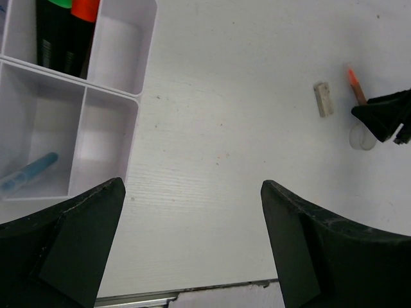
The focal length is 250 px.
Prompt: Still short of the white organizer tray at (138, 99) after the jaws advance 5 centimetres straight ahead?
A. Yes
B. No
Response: A

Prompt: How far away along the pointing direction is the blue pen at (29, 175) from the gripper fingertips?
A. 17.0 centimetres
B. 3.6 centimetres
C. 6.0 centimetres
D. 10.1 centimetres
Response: B

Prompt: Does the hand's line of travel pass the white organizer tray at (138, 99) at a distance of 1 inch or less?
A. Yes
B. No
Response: B

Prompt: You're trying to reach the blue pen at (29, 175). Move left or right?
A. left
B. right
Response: A

